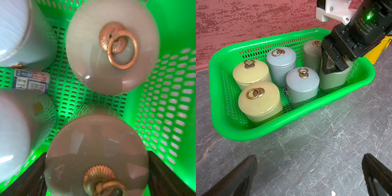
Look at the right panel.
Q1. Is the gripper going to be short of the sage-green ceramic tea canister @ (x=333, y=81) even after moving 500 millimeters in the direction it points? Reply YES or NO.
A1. NO.

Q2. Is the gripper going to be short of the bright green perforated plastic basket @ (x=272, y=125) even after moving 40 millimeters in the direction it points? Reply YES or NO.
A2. YES.

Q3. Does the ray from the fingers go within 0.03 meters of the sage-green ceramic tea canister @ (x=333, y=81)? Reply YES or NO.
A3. NO.

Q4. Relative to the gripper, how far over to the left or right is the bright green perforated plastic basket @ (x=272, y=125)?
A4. Left: 2.4 inches.

